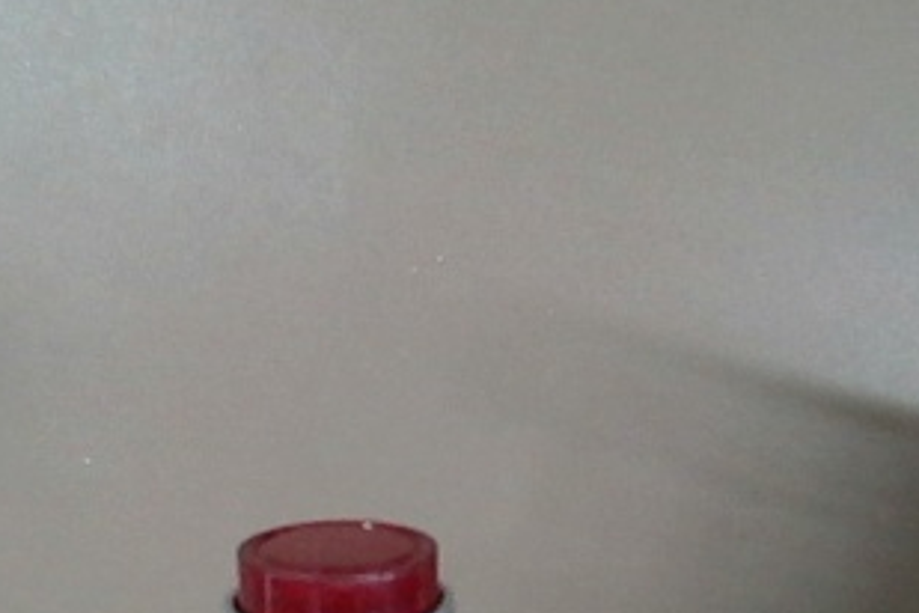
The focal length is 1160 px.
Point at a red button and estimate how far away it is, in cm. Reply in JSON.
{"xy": [349, 575], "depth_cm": 12.8}
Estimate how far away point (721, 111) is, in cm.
39.4
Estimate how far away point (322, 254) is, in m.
0.407
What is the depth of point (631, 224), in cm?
40.2
